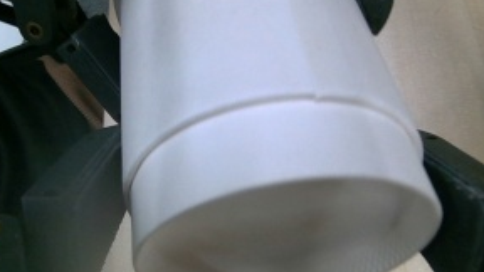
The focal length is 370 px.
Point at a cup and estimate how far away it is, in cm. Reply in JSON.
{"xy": [263, 131], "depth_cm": 5.4}
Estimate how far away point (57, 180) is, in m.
0.06
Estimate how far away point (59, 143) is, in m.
0.27
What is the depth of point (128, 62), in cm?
7.8
